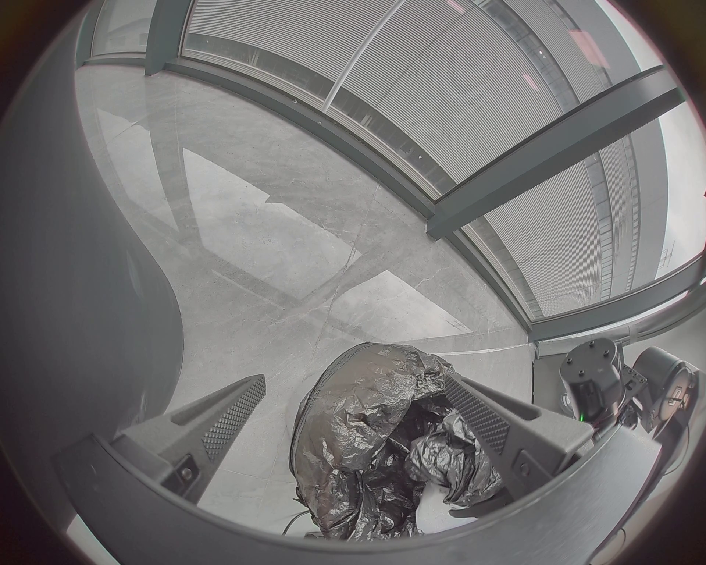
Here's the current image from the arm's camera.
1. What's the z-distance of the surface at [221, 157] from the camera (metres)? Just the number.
0.377
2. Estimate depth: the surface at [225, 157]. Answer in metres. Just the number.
0.382
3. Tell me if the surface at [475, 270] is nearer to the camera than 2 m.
Yes
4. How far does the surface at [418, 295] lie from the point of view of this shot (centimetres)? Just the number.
59.0
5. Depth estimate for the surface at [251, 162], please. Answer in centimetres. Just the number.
41.9
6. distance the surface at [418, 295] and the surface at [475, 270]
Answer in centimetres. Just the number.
55.9
